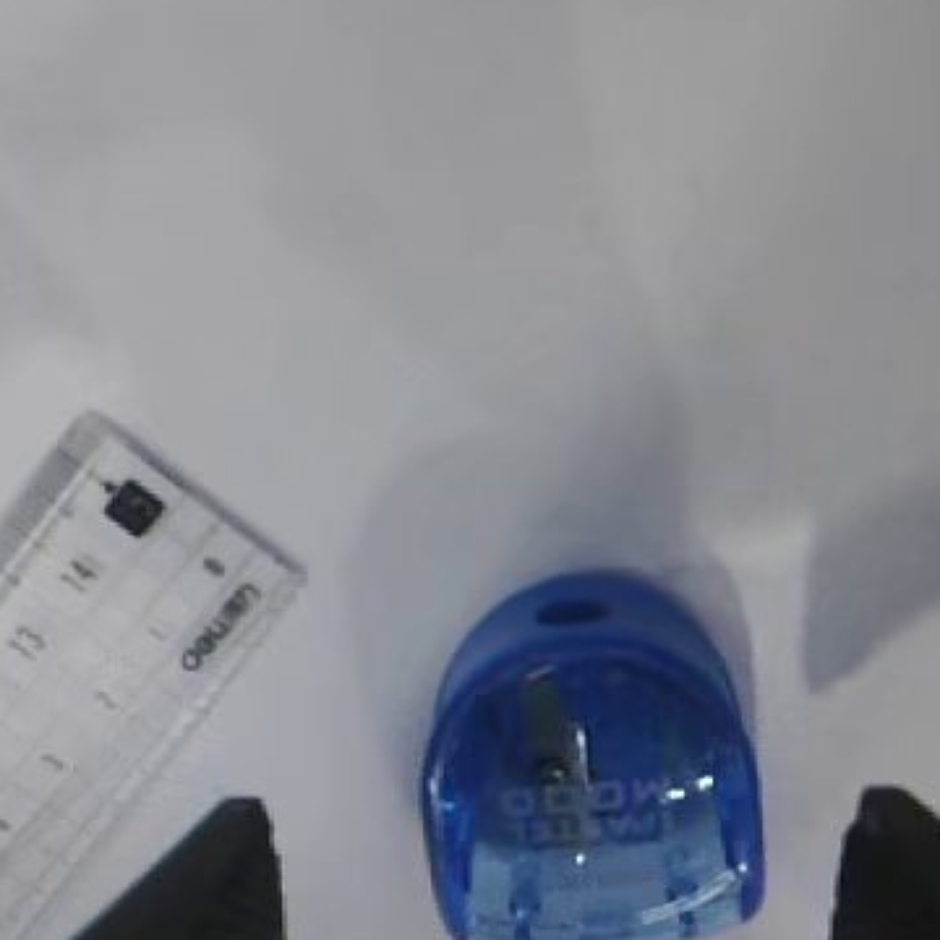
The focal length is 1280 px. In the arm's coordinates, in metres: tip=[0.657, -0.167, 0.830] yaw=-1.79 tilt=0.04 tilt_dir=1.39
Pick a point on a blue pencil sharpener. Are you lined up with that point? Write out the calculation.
Blue pencil sharpener: pixel (591, 795)
Where the gripper would land: (554, 756)
Error right in the image: about 0.003 m
Error up in the image: about -0.004 m
Image right, in the arm's axes = (cos(yaw), sin(yaw)) = (cos(-1.79), sin(-1.79)) = (-0.217, -0.976)
Image up, in the arm's axes = (-sin(yaw), cos(yaw)) = (0.976, -0.217)
Move = error right * image right + error up * image up = 0.003 * (-0.217, -0.976) + (-0.004) * (0.976, -0.217) = (-0.005, -0.002) m
New position = tip + move = (0.657, -0.167) + (-0.005, -0.002) = (0.652, -0.169) m
Distance to move = sqrt((-0.005)^2 + (-0.002)^2) = 0.005 m
Lined up (within 0.02 m)? 0.005 < 0.02, so yes
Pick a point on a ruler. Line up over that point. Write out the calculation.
Ruler: pixel (40, 695)
Where the gripper would land: (554, 756)
Error right in the image: about -0.061 m
Error up in the image: about -0.003 m
Image right, in the arm's axes = (cos(yaw), sin(yaw)) = (cos(-1.79), sin(-1.79)) = (-0.217, -0.976)
Image up, in the arm's axes = (-sin(yaw), cos(yaw)) = (0.976, -0.217)
Move = error right * image right + error up * image up = -0.061 * (-0.217, -0.976) + (-0.003) * (0.976, -0.217) = (0.010, 0.060) m
New position = tip + move = (0.657, -0.167) + (0.010, 0.060) = (0.667, -0.107) m
Distance to move = sqrt(0.010^2 + 0.060^2) = 0.061 m
Lined up already (within 0.02 m)? 0.061 >= 0.02, so no
